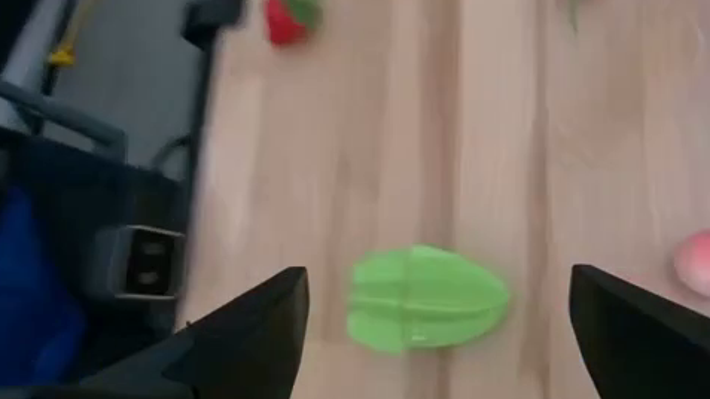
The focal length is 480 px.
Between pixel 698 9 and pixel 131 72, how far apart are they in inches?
71.82

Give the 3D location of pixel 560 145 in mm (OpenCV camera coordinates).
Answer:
(106, -28, 241)

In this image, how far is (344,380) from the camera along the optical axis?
26.4cm

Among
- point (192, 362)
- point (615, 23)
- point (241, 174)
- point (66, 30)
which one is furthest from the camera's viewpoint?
point (66, 30)

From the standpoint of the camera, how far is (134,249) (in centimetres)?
29.7

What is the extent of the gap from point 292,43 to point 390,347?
0.713 ft

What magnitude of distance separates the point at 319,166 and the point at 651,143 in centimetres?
18.4

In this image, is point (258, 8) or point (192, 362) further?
point (258, 8)

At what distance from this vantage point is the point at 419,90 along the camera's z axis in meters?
0.28

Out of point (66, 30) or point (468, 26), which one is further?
point (66, 30)

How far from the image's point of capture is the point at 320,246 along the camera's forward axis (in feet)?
0.95

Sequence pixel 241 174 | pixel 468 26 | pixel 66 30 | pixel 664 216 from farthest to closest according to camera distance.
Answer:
pixel 66 30
pixel 241 174
pixel 468 26
pixel 664 216

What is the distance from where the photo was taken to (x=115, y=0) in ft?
6.20

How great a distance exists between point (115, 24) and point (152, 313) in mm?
1862

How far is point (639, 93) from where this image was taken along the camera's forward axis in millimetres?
229

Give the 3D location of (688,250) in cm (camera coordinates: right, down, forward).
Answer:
(13.7, 2.1, 18.8)

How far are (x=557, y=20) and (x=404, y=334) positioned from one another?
0.612 ft

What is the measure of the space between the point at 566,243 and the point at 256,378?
0.19 m

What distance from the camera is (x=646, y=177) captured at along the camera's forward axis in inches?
8.63

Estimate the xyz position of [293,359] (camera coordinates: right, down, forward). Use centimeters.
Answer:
(-1.2, 3.2, 9.6)

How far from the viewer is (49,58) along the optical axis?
1946mm

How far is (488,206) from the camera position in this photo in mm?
250

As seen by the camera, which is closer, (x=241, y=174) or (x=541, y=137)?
(x=541, y=137)
